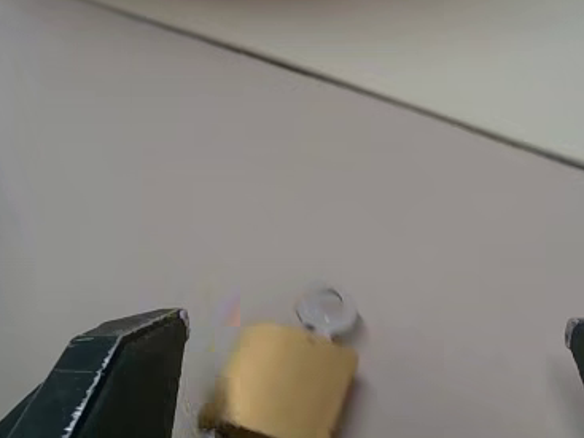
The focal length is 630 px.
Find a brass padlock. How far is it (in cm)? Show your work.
Position in the image: (276, 403)
Edges: (214, 394), (333, 434)
Span in pixels = √((333 − 214)² + (434 − 394)²) = 126 px
True span ≈ 2.2 cm
Depth = focal length × true span / span in pixels = 630 × 2.2 / 126 = 11.0 cm
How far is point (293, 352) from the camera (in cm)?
11.8
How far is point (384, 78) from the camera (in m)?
0.186
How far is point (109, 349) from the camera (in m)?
0.072
